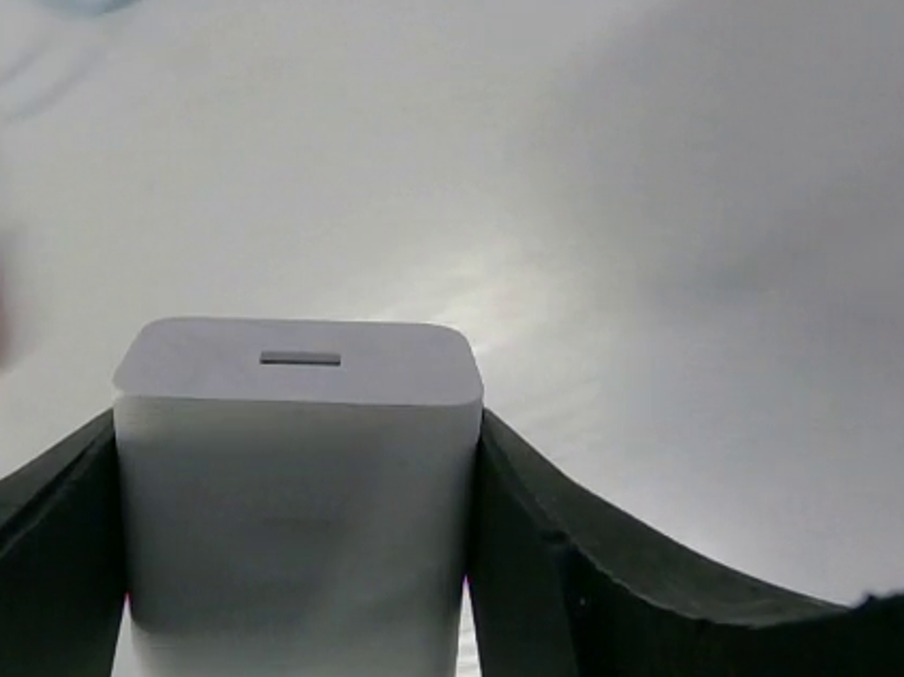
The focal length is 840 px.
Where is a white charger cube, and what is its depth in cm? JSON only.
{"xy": [296, 455], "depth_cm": 11.8}
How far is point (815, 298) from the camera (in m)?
0.207
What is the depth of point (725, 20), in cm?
21.3
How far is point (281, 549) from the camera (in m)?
0.123
